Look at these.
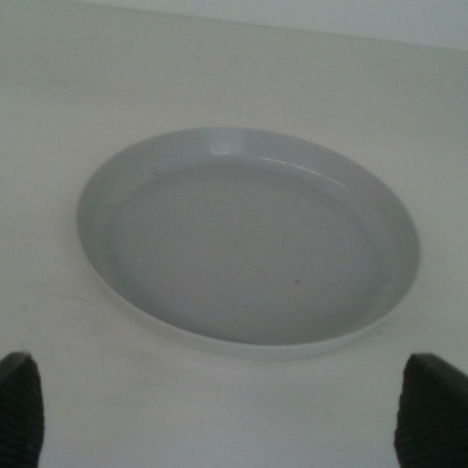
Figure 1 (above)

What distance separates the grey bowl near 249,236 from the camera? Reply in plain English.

Relative to the camera, the grey bowl near 249,236 sits at a depth of 0.331 metres.

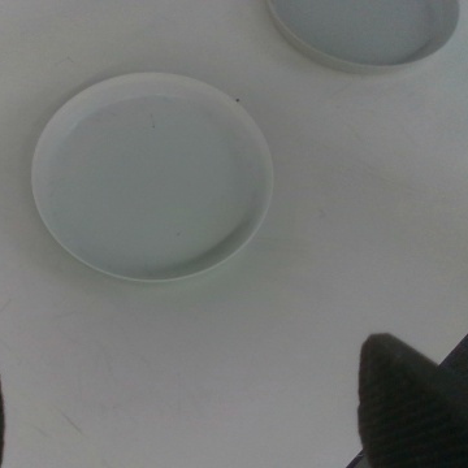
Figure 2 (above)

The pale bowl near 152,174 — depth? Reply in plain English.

The camera's distance to the pale bowl near 152,174 comes out to 0.473 metres.

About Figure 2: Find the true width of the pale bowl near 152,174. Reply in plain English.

To fit around the pale bowl near 152,174, the fingers should spread 0.189 metres.

